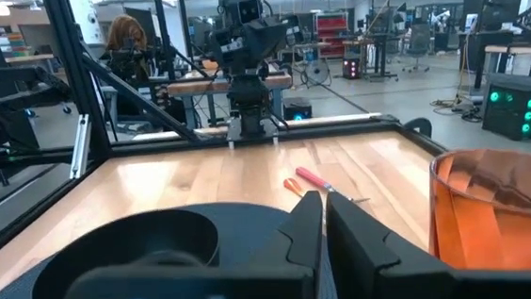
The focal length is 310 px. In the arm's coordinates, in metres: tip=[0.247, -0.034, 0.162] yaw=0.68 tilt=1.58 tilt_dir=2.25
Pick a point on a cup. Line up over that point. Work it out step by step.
Cup: at (504, 223)
Spot straight below the gripper: below the image
Error right in the image ≈ 0.101 m
Error up in the image ≈ 0.046 m
Image right, in the arm's axes = (cos(yaw), sin(yaw)) = (cos(0.68), sin(0.68)) = (0.778, 0.629)
Image up, in the arm's axes = (-sin(yaw), cos(yaw)) = (-0.629, 0.778)
Move = error right × image right + error up × image up = 0.101 × (0.778, 0.629) + 0.046 × (-0.629, 0.778) = (0.050, 0.099) m
Target = tip + move = (0.247, -0.034) + (0.050, 0.099) = (0.297, 0.065) m
Distance to move = √(0.050² + 0.099²) = 0.111 m
Lined up already (within 0.02 m)? 0.111 ≥ 0.02, so no
